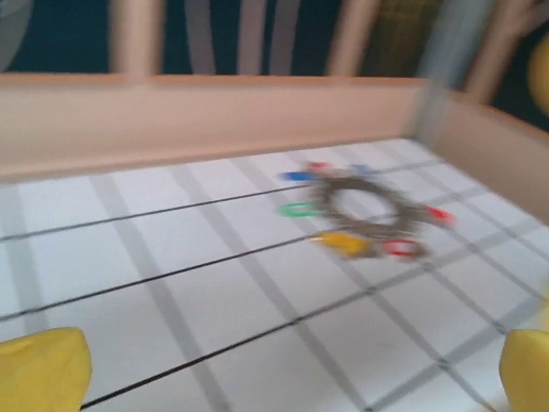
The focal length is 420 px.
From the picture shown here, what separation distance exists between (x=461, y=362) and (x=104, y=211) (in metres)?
0.399

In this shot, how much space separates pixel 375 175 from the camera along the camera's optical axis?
0.682 meters

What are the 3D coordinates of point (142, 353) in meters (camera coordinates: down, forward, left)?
(0.117, 0.337, 0.104)

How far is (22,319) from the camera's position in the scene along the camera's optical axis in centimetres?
34.2

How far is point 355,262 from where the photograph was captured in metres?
0.483

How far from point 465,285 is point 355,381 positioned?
0.212 m

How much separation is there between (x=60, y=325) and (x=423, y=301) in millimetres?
350

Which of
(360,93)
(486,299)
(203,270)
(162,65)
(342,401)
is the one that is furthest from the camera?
(360,93)

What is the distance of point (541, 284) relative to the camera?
515 millimetres

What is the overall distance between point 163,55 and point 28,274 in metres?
0.307

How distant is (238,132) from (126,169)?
0.191m

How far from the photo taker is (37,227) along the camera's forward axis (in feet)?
1.421

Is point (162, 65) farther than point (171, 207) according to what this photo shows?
Yes

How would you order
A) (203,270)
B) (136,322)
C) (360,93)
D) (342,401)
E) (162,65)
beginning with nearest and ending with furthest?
1. (342,401)
2. (136,322)
3. (203,270)
4. (162,65)
5. (360,93)

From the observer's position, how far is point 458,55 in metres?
0.805

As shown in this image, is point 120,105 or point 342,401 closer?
point 342,401

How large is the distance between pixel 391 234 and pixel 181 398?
334 millimetres

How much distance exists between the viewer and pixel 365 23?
683mm

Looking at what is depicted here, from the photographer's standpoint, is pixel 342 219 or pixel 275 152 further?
pixel 275 152

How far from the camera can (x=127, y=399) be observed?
12.00 inches

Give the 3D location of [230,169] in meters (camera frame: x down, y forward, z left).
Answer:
(-0.052, 0.605, 0.063)

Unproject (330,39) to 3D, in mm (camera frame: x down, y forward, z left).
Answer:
(-267, 665, -90)

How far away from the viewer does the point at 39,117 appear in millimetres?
502
